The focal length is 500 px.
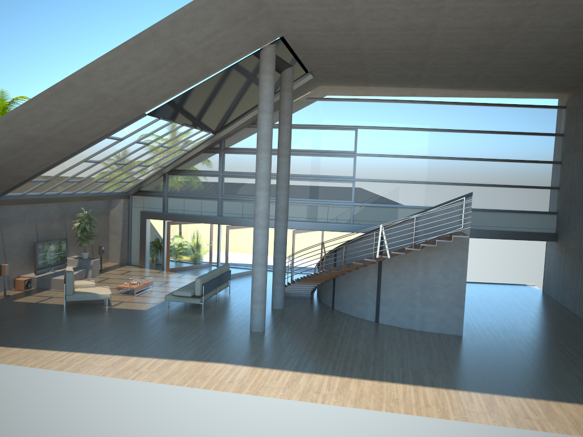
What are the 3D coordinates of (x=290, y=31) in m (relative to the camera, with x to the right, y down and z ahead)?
(-0.02, -4.25, 11.45)

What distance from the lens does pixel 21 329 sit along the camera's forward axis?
1184 cm

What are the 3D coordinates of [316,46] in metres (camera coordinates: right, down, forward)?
(0.62, -4.32, 12.66)

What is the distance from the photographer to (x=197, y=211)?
19.4 meters

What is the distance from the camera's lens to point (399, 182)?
17906 millimetres

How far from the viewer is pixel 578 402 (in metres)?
9.02

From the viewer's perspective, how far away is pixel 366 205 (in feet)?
59.2

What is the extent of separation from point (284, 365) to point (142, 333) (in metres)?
3.77

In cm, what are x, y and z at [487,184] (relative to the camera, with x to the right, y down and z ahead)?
(693, -120, 1784)

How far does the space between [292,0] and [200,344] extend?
7446 mm

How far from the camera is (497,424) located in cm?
806

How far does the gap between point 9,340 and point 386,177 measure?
41.0 feet

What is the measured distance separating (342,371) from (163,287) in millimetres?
8626

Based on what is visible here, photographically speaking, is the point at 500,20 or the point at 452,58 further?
the point at 452,58

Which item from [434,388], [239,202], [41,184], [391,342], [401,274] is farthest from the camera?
[239,202]

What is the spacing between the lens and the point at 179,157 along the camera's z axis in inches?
721

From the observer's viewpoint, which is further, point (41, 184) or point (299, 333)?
point (41, 184)

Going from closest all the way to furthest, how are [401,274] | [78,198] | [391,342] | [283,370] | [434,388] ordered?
1. [434,388]
2. [283,370]
3. [391,342]
4. [401,274]
5. [78,198]

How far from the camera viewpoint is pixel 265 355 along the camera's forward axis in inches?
423

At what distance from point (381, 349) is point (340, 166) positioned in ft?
26.9

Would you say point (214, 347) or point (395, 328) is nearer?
point (214, 347)

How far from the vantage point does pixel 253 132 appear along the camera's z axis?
1860cm

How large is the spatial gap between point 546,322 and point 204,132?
11890mm
